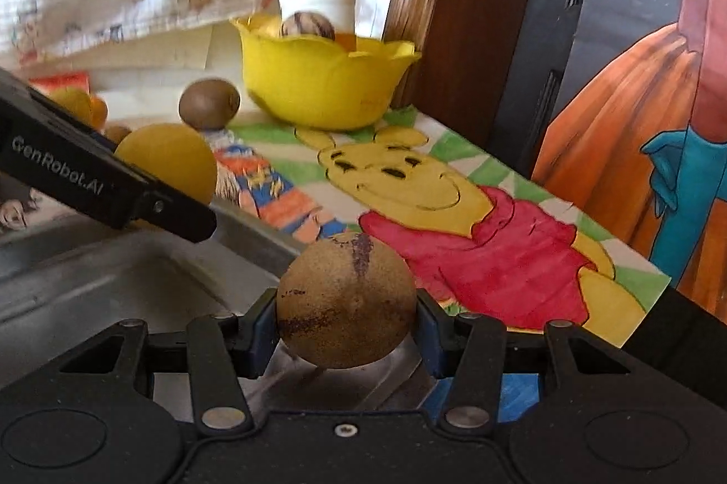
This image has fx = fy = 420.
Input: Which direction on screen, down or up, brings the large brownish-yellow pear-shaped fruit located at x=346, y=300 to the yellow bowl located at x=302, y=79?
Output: Up.
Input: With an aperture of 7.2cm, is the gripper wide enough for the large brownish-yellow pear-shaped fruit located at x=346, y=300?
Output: Yes.
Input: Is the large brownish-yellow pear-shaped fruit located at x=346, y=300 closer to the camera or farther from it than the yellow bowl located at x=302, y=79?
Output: Closer.
